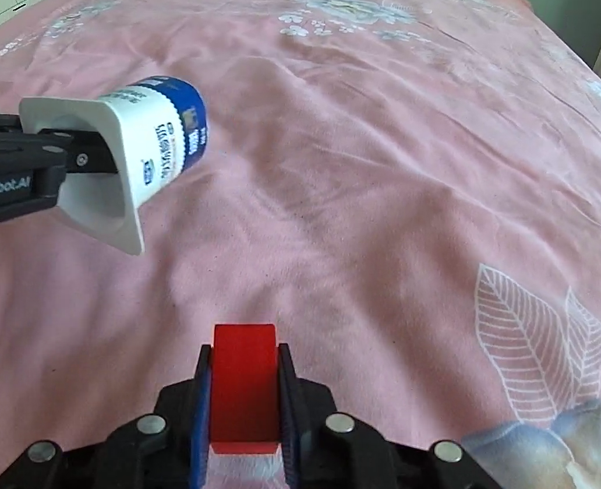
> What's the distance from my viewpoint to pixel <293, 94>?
It's 11.3 in away.
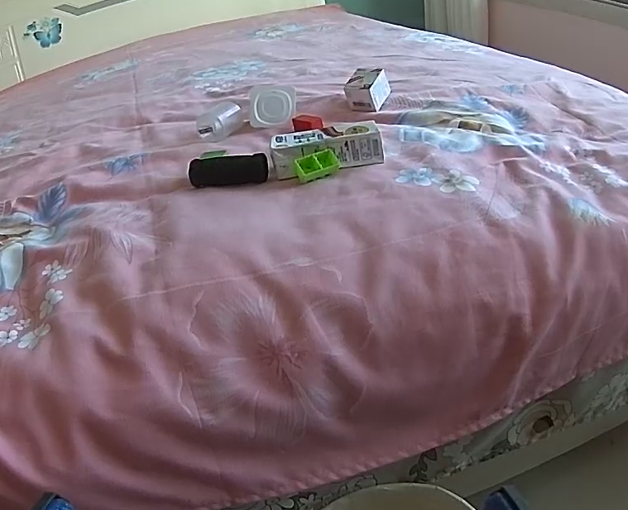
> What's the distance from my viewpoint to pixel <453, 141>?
It's 23.1 in away.
